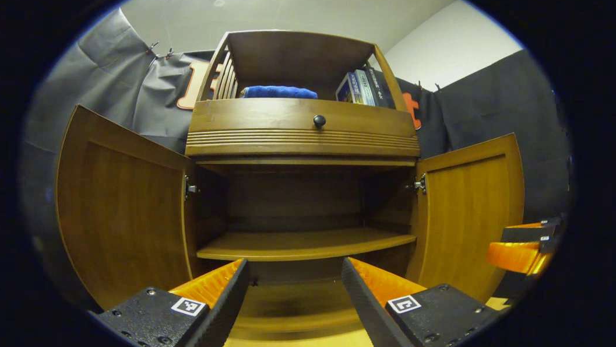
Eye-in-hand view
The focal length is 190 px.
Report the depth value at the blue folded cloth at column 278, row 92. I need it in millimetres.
389
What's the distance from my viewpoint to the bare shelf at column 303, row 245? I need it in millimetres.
410
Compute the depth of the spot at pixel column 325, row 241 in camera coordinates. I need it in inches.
17.5
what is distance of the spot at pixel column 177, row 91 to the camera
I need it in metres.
0.600
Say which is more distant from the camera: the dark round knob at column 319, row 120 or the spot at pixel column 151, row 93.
spot at pixel column 151, row 93
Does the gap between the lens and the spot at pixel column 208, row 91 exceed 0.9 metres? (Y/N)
N
